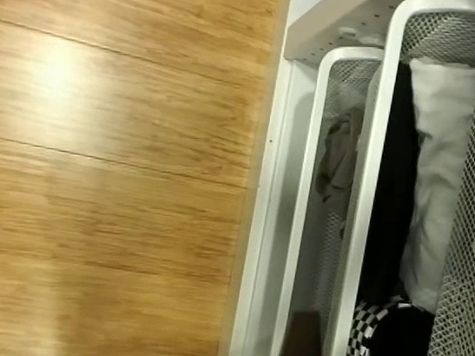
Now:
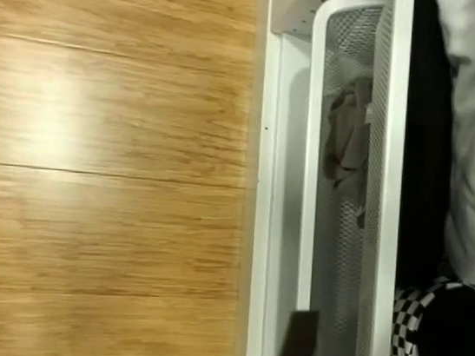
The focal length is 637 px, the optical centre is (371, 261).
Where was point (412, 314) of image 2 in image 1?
[369, 324]
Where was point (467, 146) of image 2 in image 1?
[425, 198]
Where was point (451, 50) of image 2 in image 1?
[418, 126]
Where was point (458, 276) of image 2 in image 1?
[409, 297]
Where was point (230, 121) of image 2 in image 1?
[239, 128]
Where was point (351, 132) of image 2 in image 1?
[342, 156]
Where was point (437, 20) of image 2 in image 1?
[410, 101]
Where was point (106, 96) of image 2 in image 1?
[132, 95]
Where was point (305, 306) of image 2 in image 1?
[286, 297]
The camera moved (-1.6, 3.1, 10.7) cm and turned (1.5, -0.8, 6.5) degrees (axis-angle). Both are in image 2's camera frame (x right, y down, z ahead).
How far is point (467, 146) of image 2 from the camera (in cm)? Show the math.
Same point in image 1: (425, 198)
Lens distortion: small
With the camera's turn undone = (425, 198) rotated by (-1.5, 0.8, -6.5) degrees = (427, 209)
Parallax in y = 209 - 146 = 63 px
Pixels from centre = 209 - 261 = -52 px
Depth = (focal length * move down - pixels from centre * move ahead) / parallax = (637 * 3.1 - (-52) * 10.7) / 63 = (1974.7 - (-556.4)) / 63 = 2531.1 / 63 = 40.2 cm
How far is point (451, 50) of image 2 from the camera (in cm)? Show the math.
Same point in image 1: (418, 126)
Lens distortion: small
With the camera's turn undone = (418, 126) rotated by (-1.5, 0.8, -6.5) degrees = (412, 138)
Parallax in y = 138 - 50 = 88 px
Pixels from centre = 138 - 261 = -123 px
Depth = (focal length * move down - pixels from centre * move ahead) / parallax = (637 * 3.1 - (-123) * 10.7) / 88 = (1974.7 - (-1316.1)) / 88 = 3290.8 / 88 = 37.4 cm
